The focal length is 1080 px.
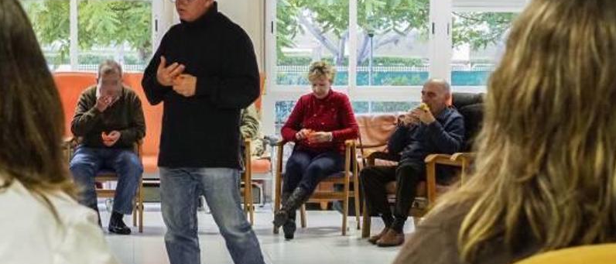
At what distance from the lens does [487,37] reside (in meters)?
9.99

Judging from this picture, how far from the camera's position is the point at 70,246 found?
4.47ft

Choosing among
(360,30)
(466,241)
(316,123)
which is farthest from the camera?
(360,30)

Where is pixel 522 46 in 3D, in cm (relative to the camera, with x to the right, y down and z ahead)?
(27, -11, 136)

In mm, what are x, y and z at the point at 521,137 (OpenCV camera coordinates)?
(269, 7, 1361)

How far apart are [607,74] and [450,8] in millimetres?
8650

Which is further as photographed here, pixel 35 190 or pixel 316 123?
pixel 316 123

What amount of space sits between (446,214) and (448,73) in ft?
28.5

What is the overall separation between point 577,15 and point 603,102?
4.4 inches

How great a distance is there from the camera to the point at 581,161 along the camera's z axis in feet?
4.38

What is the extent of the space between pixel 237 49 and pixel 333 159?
321 centimetres

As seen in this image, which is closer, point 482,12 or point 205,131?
point 205,131

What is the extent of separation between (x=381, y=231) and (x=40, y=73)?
20.2 feet

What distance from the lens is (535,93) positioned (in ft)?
4.40

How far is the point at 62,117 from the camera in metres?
1.52

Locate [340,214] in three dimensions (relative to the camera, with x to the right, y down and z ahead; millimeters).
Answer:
(257, 656, 8628)

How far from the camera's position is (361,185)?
739 centimetres

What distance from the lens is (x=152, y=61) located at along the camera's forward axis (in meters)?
4.54

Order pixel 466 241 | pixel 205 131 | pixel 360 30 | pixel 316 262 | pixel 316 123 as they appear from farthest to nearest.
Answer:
pixel 360 30 → pixel 316 123 → pixel 316 262 → pixel 205 131 → pixel 466 241

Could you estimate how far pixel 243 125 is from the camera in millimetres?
7945

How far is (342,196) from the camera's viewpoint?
756 cm

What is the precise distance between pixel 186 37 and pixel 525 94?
10.6 ft

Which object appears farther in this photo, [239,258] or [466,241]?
[239,258]
